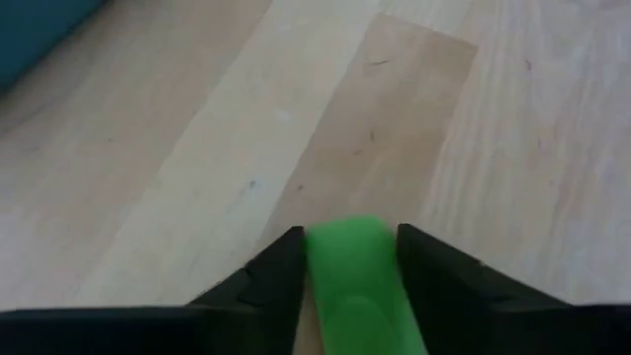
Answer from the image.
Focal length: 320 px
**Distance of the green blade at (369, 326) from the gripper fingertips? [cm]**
3.0 cm

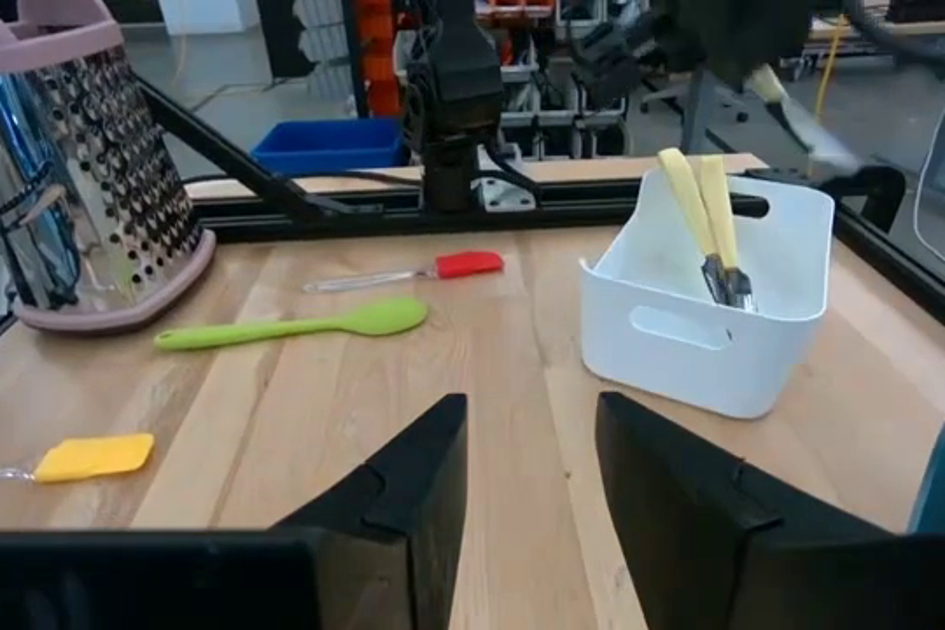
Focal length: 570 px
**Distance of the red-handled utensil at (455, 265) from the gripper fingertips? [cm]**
39.6 cm

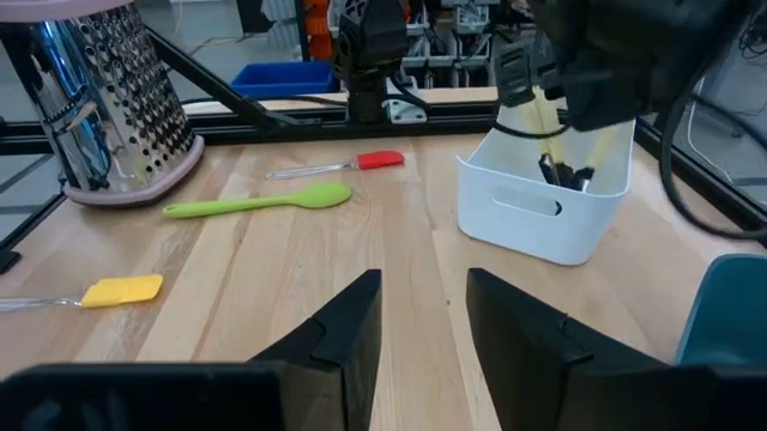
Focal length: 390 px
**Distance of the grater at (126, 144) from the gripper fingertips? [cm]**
41.5 cm

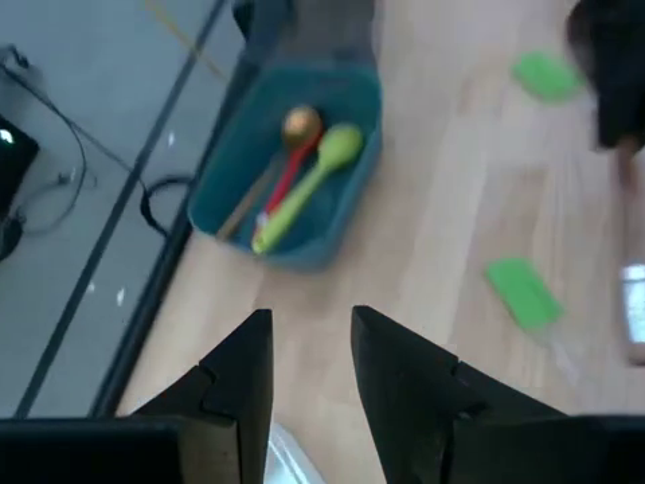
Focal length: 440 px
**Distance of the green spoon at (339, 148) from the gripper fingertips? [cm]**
36.2 cm

